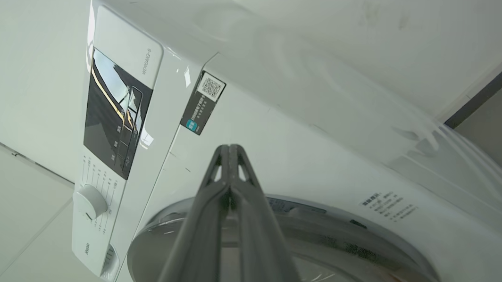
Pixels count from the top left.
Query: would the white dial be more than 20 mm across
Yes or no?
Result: yes
